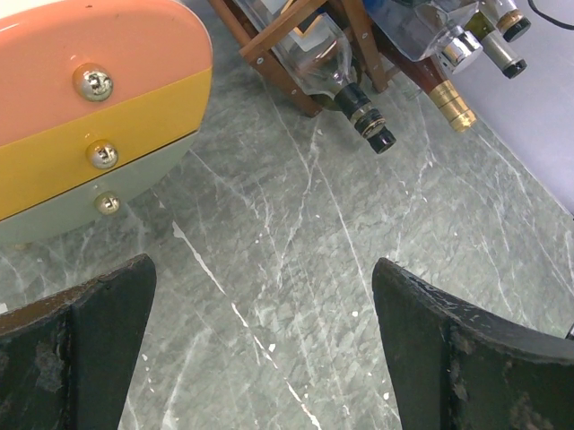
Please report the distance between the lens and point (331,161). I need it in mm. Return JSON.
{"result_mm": 555}
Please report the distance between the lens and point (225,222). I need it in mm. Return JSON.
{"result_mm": 457}
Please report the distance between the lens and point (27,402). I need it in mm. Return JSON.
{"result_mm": 71}
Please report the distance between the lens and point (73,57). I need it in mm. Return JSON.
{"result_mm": 218}
